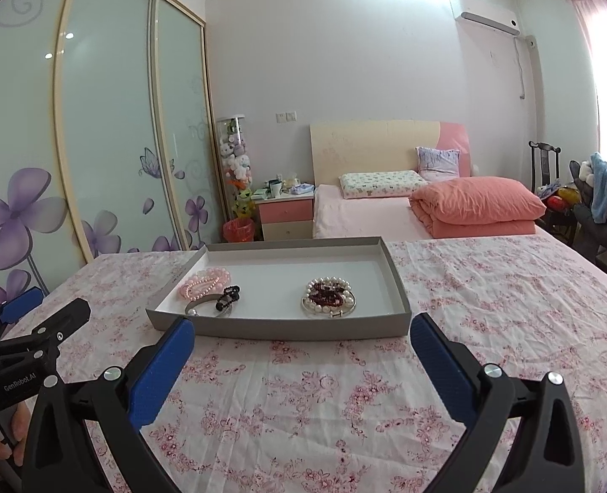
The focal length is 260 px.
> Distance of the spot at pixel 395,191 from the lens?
about 176.5cm
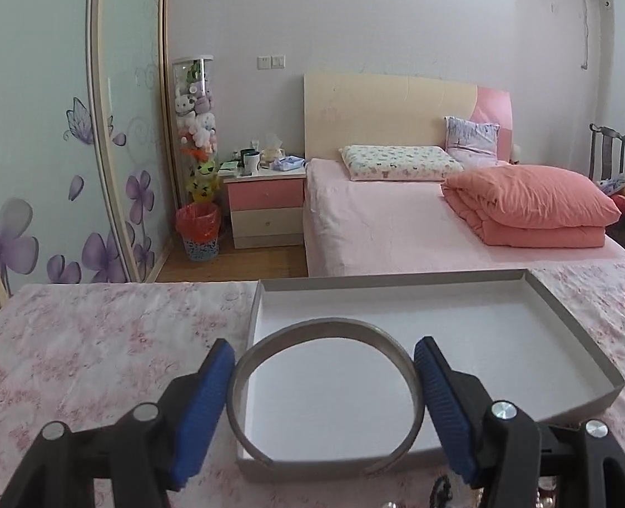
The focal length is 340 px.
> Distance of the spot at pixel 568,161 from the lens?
about 230.5cm
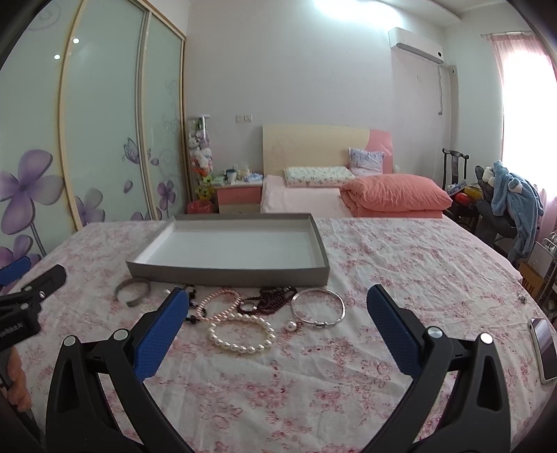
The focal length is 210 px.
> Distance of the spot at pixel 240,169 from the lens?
about 219.6cm
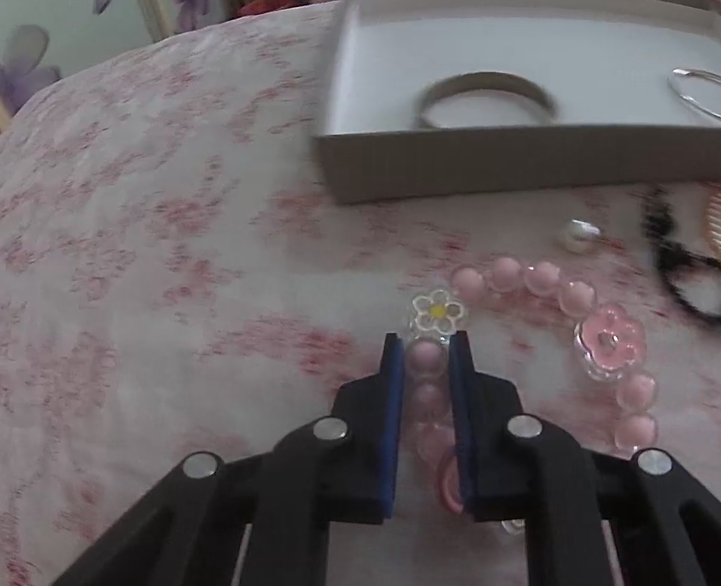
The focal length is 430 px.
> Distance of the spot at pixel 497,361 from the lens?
about 12.5cm
